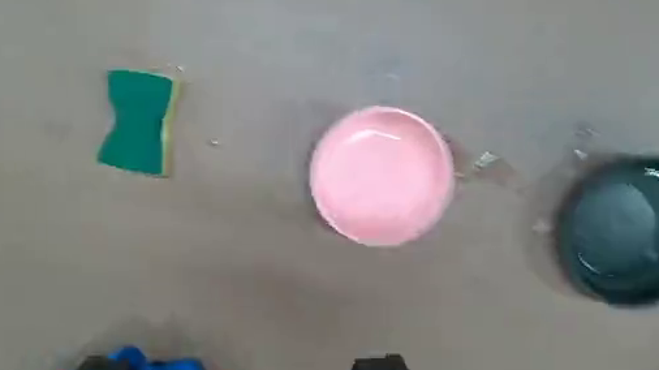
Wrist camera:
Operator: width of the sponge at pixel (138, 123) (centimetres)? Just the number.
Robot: 6
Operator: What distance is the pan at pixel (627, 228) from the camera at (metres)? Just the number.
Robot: 0.54
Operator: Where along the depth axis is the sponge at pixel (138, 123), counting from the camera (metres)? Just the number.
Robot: 0.52
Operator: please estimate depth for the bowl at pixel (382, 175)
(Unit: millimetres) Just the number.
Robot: 525
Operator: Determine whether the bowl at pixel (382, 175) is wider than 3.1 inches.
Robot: Yes.
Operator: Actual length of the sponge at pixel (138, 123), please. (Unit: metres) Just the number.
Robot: 0.11
